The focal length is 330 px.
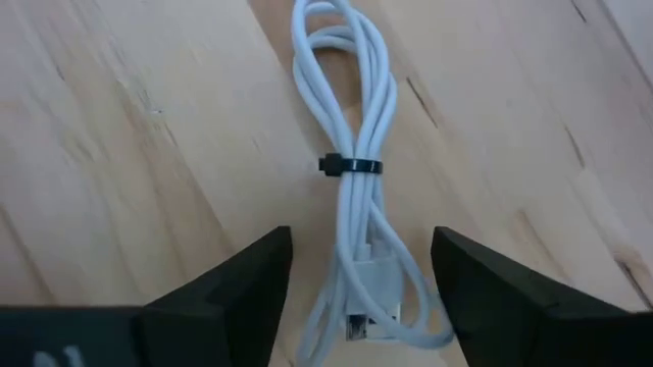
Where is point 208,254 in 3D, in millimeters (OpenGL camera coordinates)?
(-40, -23, -108)

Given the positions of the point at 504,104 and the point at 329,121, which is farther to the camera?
the point at 504,104

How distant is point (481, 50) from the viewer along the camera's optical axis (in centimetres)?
12.7

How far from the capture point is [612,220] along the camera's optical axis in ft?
0.424

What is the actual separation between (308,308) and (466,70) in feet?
0.344

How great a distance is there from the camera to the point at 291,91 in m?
0.115

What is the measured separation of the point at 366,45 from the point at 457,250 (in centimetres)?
6.6

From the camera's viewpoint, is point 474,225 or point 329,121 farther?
point 474,225

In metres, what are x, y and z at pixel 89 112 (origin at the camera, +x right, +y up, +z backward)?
(-0.078, 0.023, -0.106)

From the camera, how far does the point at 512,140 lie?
0.413 feet

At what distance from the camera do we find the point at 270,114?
0.373ft

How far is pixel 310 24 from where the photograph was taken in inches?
4.61

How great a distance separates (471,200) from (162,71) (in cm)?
11.8

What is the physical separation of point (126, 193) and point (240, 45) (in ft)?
0.205

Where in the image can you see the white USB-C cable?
(352,184)

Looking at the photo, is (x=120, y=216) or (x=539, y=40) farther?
(x=539, y=40)

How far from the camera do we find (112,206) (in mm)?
105

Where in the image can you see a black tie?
(349,164)

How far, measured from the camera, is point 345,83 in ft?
0.386
